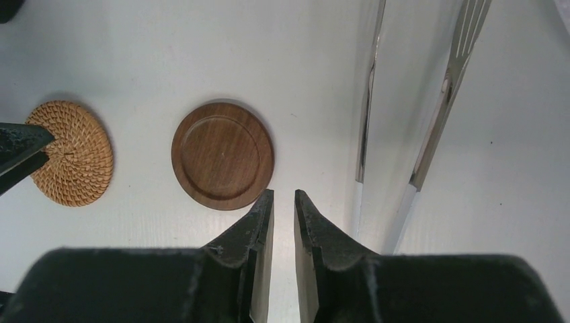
Q: right of the claw: the dark wooden coaster at pixel (222, 147)? Write 1 for yes and 0 for no.
A: 0
Q: Which way should the end effector shift to line up with the woven light-brown coaster at pixel (72, 178), left or right? Tell me briefly.
A: Hmm, left.
Q: How far in the gripper's pointing direction does the dark wooden coaster at pixel (222, 147) lie beyond the fingertips, in centimetres? Tell me briefly.
A: That'd be 7.8 cm.
